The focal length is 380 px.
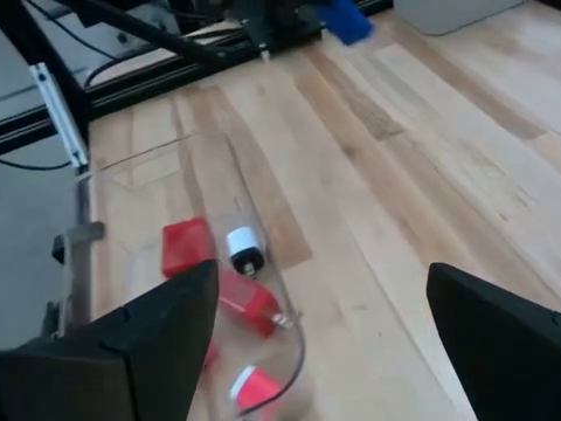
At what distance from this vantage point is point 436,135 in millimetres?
443

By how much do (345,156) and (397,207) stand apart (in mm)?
99

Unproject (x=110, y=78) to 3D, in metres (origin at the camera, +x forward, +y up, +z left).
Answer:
(0.665, 0.229, 0.295)

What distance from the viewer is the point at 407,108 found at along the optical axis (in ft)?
1.588

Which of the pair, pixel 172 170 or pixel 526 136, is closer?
pixel 526 136

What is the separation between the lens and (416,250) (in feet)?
1.162

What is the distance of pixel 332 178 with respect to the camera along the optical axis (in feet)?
1.427

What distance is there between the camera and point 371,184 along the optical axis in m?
0.417

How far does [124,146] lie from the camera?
56.0cm

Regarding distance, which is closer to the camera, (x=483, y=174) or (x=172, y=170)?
(x=483, y=174)

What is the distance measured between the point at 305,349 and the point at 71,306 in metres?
0.248

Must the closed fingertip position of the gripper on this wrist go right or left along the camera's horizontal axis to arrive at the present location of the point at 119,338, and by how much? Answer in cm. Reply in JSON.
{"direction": "left", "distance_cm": 4.0}

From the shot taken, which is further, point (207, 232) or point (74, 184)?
point (74, 184)

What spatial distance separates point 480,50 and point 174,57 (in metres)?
0.487

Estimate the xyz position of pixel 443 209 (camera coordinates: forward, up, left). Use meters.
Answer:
(0.376, 0.001, -0.164)

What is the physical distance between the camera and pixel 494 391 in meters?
0.076

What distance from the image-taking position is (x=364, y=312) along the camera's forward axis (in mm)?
327

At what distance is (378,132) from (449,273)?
1.299 feet

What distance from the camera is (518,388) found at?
0.228 ft

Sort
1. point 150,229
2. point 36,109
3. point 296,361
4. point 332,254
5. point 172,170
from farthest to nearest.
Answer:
point 36,109
point 172,170
point 150,229
point 332,254
point 296,361

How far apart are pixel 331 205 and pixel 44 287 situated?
1581 millimetres

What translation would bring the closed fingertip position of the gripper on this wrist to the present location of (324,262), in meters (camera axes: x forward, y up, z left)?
(0.258, -0.031, -0.030)

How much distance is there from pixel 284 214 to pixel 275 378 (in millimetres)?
171

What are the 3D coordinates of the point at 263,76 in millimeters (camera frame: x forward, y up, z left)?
(599, 211, 26)

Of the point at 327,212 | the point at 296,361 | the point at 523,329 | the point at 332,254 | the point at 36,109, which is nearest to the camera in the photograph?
the point at 523,329

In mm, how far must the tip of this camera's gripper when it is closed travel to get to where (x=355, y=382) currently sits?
223

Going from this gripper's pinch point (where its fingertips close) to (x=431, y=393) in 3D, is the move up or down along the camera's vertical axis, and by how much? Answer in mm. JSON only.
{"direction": "down", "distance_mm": 117}
